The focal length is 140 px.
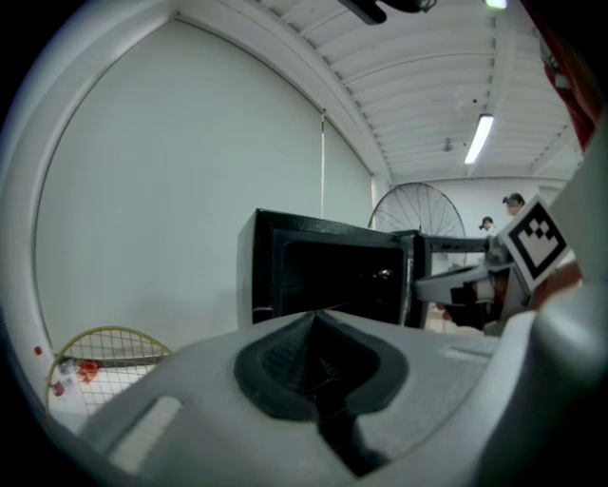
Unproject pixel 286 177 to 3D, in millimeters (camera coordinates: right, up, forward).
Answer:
(-162, 459, 978)

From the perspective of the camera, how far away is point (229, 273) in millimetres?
679

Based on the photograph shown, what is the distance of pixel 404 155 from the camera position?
239.0 cm

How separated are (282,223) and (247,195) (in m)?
0.705

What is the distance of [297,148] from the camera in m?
1.065

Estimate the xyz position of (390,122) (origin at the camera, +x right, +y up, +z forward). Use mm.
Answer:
(1288, 1866, 1677)

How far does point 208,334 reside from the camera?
56.5cm

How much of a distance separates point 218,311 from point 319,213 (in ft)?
3.467

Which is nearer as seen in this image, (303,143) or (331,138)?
(303,143)

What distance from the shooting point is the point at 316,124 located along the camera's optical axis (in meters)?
1.293

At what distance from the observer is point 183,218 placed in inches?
20.34

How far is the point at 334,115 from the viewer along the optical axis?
1.462 metres

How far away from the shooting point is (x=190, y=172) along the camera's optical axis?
52.2 centimetres

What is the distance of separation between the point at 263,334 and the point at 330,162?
1671 mm

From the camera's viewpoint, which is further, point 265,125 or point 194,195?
point 265,125

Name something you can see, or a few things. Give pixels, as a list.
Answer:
- dark fridge (323, 271)

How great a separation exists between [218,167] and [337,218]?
1.194m

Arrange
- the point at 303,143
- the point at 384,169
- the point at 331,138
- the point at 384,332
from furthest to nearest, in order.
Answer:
the point at 384,169
the point at 331,138
the point at 303,143
the point at 384,332
